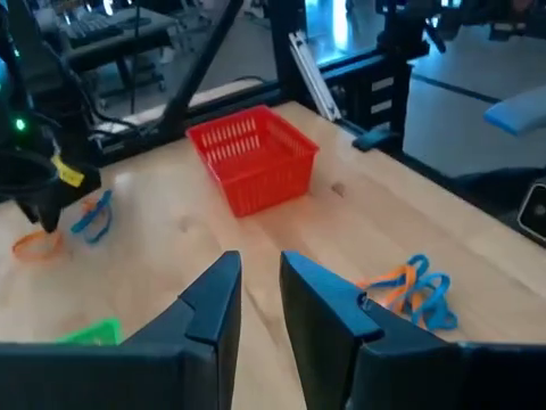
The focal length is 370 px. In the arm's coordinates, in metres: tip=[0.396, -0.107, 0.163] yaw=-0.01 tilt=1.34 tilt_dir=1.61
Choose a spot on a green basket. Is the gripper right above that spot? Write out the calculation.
Green basket: at (101, 334)
Spot straight below the gripper: below the picture
Error right in the picture: about -0.123 m
Error up in the picture: about 0.080 m
Picture right, in the arm's axes = (cos(yaw), sin(yaw)) = (cos(-0.01), sin(-0.01)) = (1.000, -0.010)
Picture up, in the arm's axes = (-sin(yaw), cos(yaw)) = (0.010, 1.000)
Move = error right * picture right + error up * picture up = -0.123 * (1.000, -0.010) + 0.080 * (0.010, 1.000) = (-0.122, 0.081) m
Goal = tip + move = (0.396, -0.107) + (-0.122, 0.081) = (0.274, -0.026) m
Distance to move = sqrt((-0.122)^2 + 0.081^2) = 0.146 m
Lined up (within 0.02 m)? 0.146 >= 0.02, so no
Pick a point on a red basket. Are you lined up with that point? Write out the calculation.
Red basket: at (255, 153)
Spot straight below the gripper: below the picture
Error right in the picture: about -0.005 m
Error up in the picture: about 0.377 m
Picture right, in the arm's axes = (cos(yaw), sin(yaw)) = (cos(-0.01), sin(-0.01)) = (1.000, -0.010)
Picture up, in the arm's axes = (-sin(yaw), cos(yaw)) = (0.010, 1.000)
Move = error right * picture right + error up * picture up = -0.005 * (1.000, -0.010) + 0.377 * (0.010, 1.000) = (-0.001, 0.377) m
Goal = tip + move = (0.396, -0.107) + (-0.001, 0.377) = (0.395, 0.270) m
Distance to move = sqrt((-0.001)^2 + 0.377^2) = 0.377 m
Lined up (within 0.02 m)? 0.377 >= 0.02, so no
